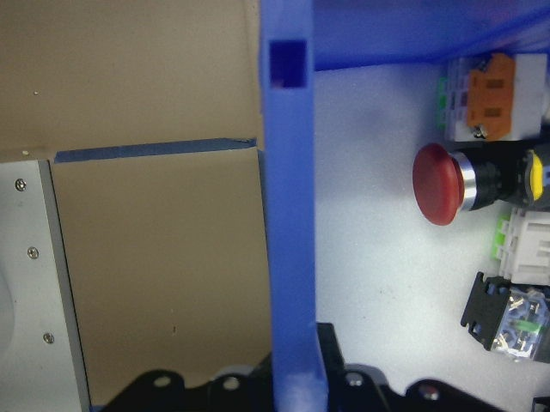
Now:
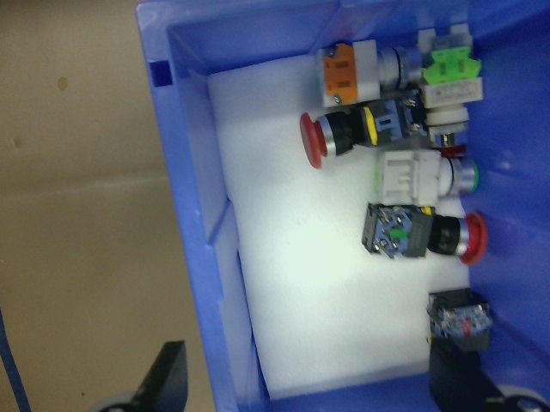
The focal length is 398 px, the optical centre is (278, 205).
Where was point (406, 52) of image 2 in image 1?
out of view
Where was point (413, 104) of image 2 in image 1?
out of view
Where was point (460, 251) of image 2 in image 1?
out of view
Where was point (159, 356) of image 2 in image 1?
on the gripper
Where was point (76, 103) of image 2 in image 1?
out of view
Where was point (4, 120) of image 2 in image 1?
out of view
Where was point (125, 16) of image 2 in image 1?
out of view
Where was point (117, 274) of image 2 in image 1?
out of view
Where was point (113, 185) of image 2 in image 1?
out of view
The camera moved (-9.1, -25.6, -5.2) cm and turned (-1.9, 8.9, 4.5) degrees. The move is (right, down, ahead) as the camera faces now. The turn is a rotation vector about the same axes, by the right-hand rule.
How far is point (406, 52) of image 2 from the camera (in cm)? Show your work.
Same point in image 1: out of view, so can't triangulate
Depth by eye ≈ 24.6 cm
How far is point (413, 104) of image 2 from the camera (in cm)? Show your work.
Same point in image 1: out of view, so can't triangulate
Depth by eye ≈ 24.9 cm
